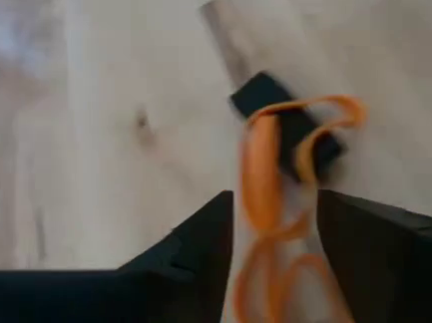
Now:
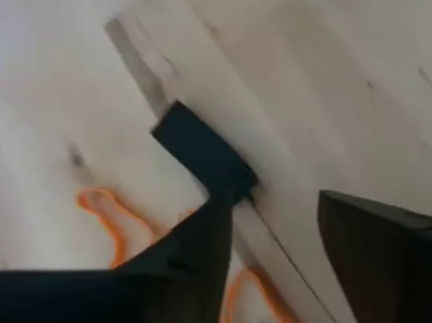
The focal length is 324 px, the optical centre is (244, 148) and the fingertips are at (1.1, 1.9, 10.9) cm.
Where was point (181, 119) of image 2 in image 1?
[263, 86]
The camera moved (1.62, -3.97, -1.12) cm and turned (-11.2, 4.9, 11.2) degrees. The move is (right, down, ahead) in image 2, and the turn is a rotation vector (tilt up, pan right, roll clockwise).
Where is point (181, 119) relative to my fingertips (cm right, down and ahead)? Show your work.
Same point in image 1: (263, 86)
Lens distortion: small
Corrected for the turn = (263, 86) rotated by (11.2, -4.9, -11.2) degrees = (216, 17)
Disparity in y = 17 - 119 = -102 px
Pixels from centre = 17 - 148 = -131 px
Depth = (focal length * move down - pixels from centre * move ahead) / disparity = (324 * (-3.97) - (-131) * (-1.12)) / (-102) = (-1286.28 - 146.72) / (-102) = -1433 / (-102) = 14.0 cm
Right of the camera = (x - centre x) * depth / focal length = (181 - 244) * 14.0 / 324 = -2.7 cm
Down from the camera = (y - centre y) * depth / focal length = (119 - 148) * 14.0 / 324 = -1.3 cm
From the fingertips = (right, down, depth) - fingertips = (-2.7, -1.3, 14.0) - (1.1, 1.9, 10.9) = (-3.8, -3.2, 3.1) cm
Between the fingers? no
